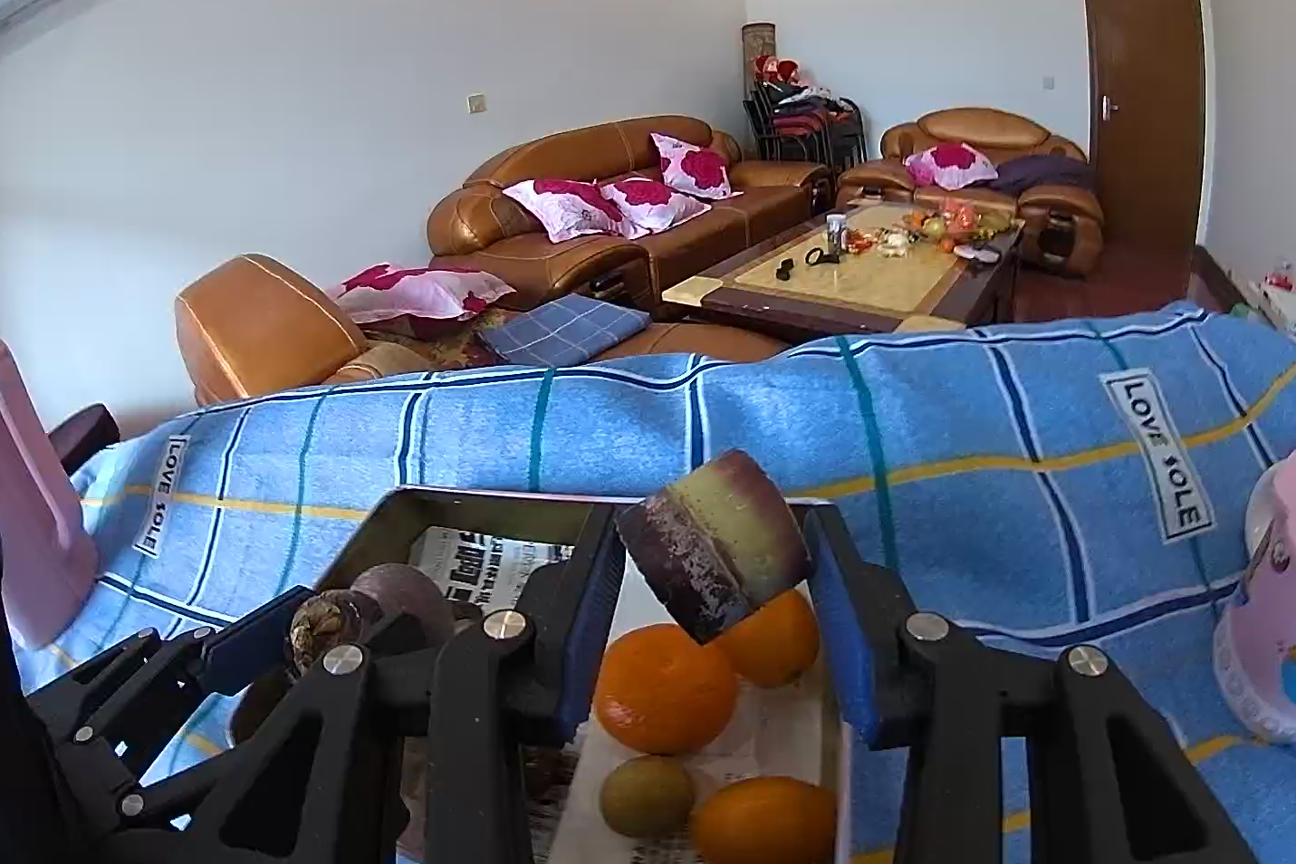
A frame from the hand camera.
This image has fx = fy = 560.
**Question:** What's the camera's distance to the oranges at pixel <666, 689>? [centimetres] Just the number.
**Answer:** 14.7

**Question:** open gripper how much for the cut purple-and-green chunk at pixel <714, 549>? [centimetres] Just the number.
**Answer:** 3.2

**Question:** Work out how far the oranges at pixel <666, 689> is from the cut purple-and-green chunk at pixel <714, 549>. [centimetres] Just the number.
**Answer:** 7.3

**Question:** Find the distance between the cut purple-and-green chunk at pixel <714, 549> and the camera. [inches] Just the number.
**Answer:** 4.2

